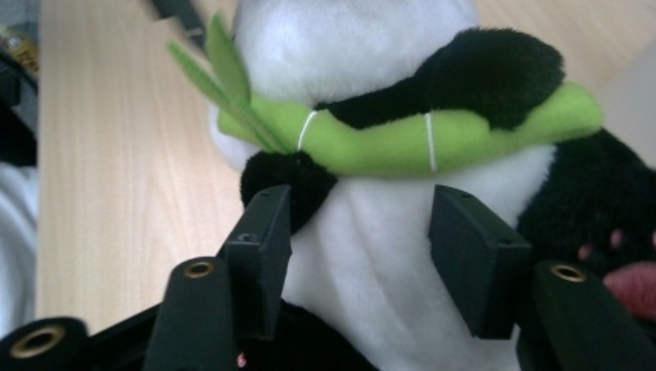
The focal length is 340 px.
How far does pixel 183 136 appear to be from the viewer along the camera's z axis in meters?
0.229

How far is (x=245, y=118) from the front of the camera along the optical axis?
11.6cm

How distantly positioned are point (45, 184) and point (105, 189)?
40 millimetres

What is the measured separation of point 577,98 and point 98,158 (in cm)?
25.7

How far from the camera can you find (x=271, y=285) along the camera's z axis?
7.6cm

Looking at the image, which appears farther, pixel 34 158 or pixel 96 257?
pixel 34 158

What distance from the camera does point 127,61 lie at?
10.04 inches

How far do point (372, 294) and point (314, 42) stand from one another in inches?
3.52

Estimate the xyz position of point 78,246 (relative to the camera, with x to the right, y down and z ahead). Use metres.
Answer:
(-0.149, 0.036, 0.199)

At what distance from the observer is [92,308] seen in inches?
7.29

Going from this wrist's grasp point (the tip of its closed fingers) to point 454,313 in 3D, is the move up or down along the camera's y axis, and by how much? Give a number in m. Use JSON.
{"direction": "down", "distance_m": 0.030}

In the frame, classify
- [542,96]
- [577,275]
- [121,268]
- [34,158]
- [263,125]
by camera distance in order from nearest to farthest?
[577,275], [542,96], [263,125], [121,268], [34,158]

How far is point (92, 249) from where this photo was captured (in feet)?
0.650

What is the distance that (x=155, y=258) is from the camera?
196 mm

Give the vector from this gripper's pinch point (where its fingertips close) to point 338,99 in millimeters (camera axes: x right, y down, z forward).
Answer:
(-5, -38, 13)

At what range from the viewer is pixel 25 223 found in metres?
0.288

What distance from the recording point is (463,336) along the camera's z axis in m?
0.098

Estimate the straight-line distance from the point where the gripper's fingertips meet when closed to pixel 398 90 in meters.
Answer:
0.043

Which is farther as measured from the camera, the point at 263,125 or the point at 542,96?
the point at 263,125

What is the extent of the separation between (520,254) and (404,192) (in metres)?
0.040

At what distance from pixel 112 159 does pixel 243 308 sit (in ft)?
0.657

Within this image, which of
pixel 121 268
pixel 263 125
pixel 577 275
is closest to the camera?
pixel 577 275

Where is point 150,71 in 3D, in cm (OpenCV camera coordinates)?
(-13.3, -8.5, 25.1)

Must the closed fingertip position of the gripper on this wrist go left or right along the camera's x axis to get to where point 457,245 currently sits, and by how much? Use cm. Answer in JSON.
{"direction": "right", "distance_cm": 2.2}

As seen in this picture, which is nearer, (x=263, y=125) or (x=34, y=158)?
(x=263, y=125)

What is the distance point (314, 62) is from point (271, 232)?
0.237 feet

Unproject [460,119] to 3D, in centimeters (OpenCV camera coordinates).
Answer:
(3.8, -1.9, 9.7)
